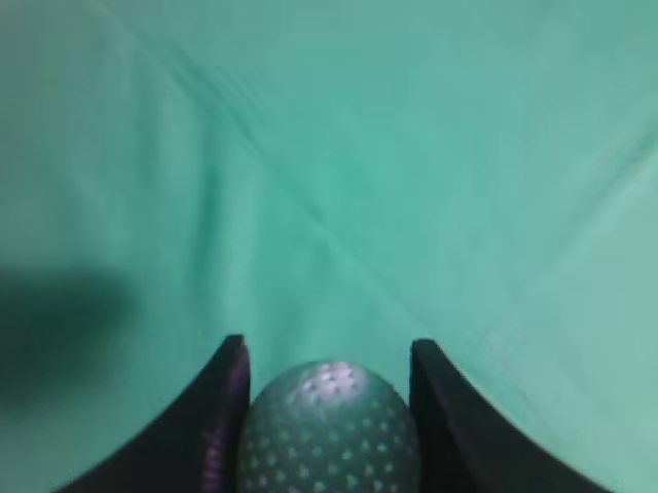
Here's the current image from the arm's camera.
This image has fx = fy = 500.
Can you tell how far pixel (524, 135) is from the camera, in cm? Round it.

Close to 27cm.

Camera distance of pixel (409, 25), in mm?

It's about 283mm away.

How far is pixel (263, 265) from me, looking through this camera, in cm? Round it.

It's 27cm away.

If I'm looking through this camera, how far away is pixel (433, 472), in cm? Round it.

Somewhere near 9cm.

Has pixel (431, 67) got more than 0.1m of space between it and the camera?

Yes

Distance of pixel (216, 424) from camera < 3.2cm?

No

